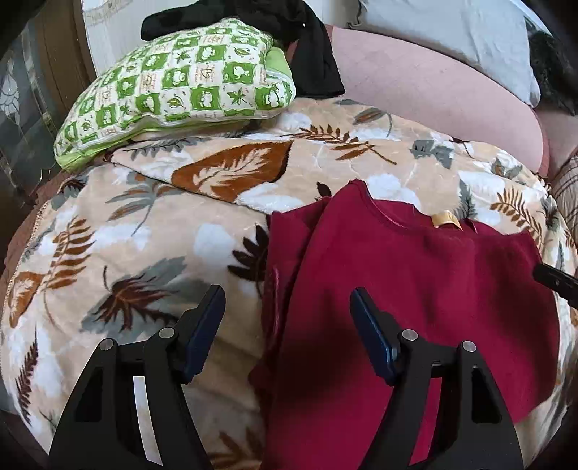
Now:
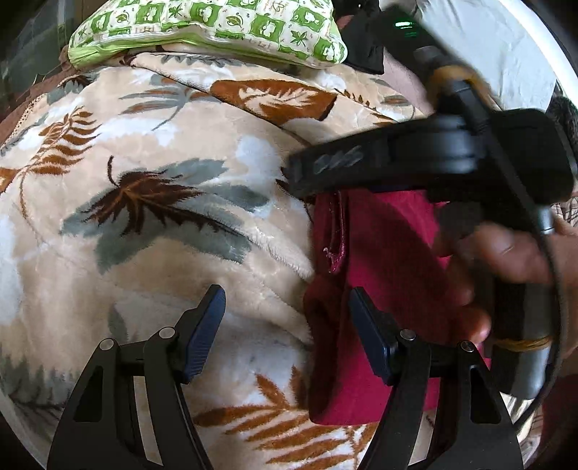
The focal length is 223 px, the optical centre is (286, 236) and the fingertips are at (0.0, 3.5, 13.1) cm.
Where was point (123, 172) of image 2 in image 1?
[113, 282]
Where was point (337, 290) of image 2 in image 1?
[270, 370]
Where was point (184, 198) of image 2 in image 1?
[155, 300]
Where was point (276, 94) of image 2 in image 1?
[231, 165]
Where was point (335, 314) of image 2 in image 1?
[270, 388]
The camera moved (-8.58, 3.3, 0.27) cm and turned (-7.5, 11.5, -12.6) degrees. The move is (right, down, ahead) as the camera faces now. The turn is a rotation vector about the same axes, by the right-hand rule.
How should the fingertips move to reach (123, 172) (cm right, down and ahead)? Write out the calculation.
In image 1: (113, 282)
Lens distortion: too large to triangulate
Depth by eye ≈ 13.8 cm
Right of the camera ≈ -13.0 cm
Down from the camera ≈ -5.1 cm
From the fingertips = (right, down, depth) − fingertips = (-13.0, -5.1, 13.8) − (0.0, 3.5, 13.1) = (-13.0, -8.6, 0.7) cm
Between the fingers? no
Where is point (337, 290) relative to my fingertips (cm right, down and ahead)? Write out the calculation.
In image 1: (270, 370)
Lens distortion: noticeable, but triangulation still works here
With the camera's turn undone = (270, 370) rotated by (7.5, -11.5, 12.6) degrees = (201, 327)
Disparity in x = 201 − 337 = -136 px
Pixels from centre = 201 − 286 = -85 px
Depth = (focal length × move right − pixels from centre × move ahead) ÷ disparity = (223 × (-8.58) − (-85) × 0.27) ÷ (-136) = (-1913.34 − (-22.95)) ÷ (-136) = -1890.39 ÷ (-136) = 13.9 cm
Right of the camera ≈ 3.4 cm
Down from the camera ≈ 3.5 cm
From the fingertips = (right, down, depth) − fingertips = (3.4, 3.5, 13.9) − (0.0, 3.5, 13.1) = (3.4, 0.0, 0.8) cm
Between the fingers? maybe
